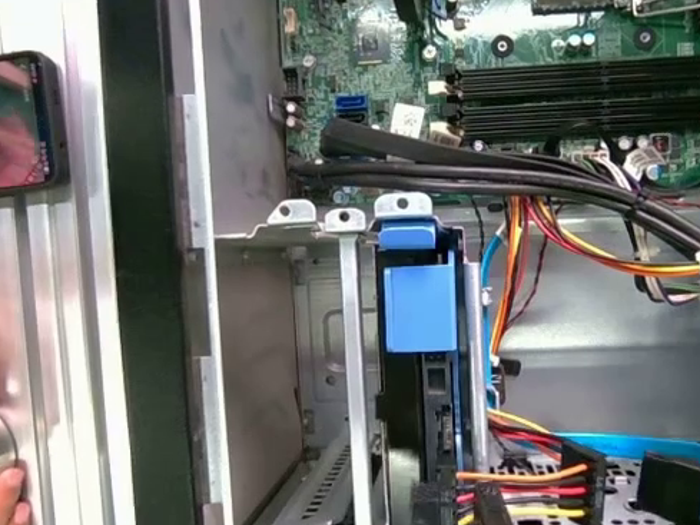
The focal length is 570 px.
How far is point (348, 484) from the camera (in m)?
0.258
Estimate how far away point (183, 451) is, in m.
0.162
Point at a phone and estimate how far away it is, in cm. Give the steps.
Location: (15, 113)
Endpoints: (8, 54), (18, 192)
Size in pixels = √((18 − 8)² + (192 − 54)²) = 138 px
Actual size ≈ 8.0 cm
Distance = focal length × actual size ÷ size in pixels = 570 × 8.0 ÷ 138 = 33.0 cm
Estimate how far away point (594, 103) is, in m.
0.297
